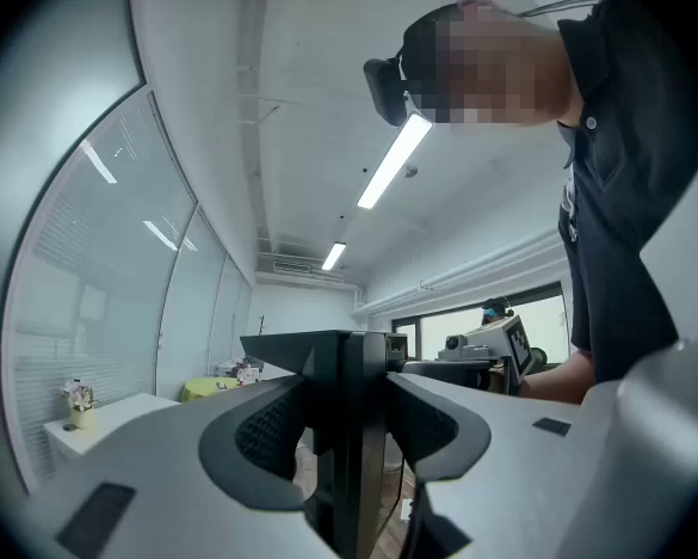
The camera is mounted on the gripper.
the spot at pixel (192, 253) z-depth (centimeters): 132.0
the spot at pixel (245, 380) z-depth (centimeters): 160.7
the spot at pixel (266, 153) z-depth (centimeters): 182.9
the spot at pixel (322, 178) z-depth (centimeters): 234.3
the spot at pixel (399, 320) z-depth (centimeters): 396.5
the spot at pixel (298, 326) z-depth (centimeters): 426.4
